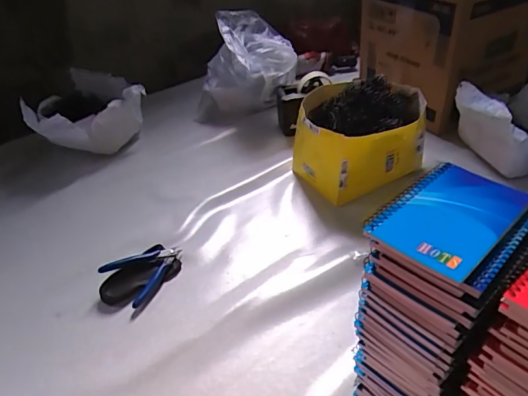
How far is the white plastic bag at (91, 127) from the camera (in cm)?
94.1
